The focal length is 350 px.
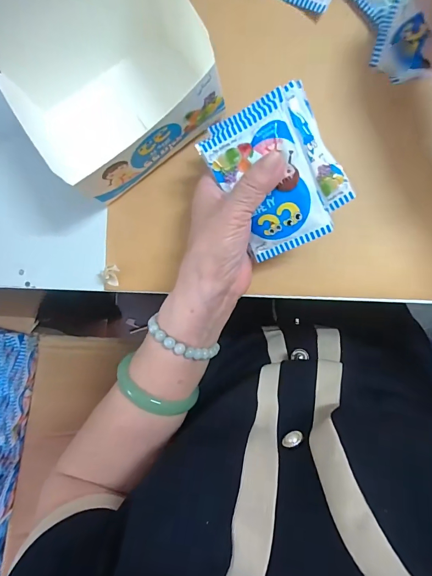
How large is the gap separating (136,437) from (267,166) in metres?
0.242

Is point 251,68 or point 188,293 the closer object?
point 188,293

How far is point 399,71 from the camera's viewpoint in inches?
12.79

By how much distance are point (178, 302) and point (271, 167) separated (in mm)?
122

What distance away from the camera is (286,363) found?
1.164 ft

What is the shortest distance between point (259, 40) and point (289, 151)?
149mm

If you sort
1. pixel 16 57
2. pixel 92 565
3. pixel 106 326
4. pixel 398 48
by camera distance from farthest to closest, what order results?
pixel 106 326
pixel 398 48
pixel 16 57
pixel 92 565

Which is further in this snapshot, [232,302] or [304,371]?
[304,371]

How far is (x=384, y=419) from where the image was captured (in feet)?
0.885

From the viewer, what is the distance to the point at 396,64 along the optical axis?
12.71 inches

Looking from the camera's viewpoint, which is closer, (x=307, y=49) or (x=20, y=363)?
(x=307, y=49)

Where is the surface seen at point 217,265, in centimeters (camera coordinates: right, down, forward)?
(0.1, -1.7, 26.4)

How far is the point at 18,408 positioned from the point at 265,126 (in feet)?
1.355

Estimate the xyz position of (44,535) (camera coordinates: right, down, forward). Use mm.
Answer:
(-127, 183, 262)

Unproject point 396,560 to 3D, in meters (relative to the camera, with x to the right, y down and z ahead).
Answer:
(0.091, 0.138, 0.180)

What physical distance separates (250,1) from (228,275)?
0.874 feet

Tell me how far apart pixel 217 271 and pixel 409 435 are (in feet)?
0.581

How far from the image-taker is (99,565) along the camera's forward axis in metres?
0.222

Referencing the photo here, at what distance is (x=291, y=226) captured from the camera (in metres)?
0.278

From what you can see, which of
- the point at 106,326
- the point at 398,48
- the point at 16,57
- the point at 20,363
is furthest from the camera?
the point at 106,326

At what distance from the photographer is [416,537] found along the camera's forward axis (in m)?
0.186

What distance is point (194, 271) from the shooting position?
0.892ft

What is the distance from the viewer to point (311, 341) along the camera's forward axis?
1.330ft
